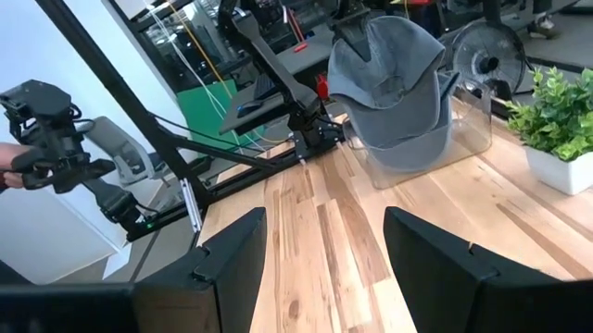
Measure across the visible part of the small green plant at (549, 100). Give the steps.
True size: about 10.6 cm
Opposite edges: (549, 69), (549, 153)
Size in the image = 153 - 69 = 84 px
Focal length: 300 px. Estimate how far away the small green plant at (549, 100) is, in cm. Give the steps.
Depth = focal length * true size / size in the image = 300 * 10.6 / 84 = 37.9 cm
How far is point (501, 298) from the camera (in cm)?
5.3
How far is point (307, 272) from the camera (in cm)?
50.1
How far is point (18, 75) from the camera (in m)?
2.43
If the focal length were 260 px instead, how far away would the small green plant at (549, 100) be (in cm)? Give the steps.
Depth = focal length * true size / size in the image = 260 * 10.6 / 84 = 32.8 cm
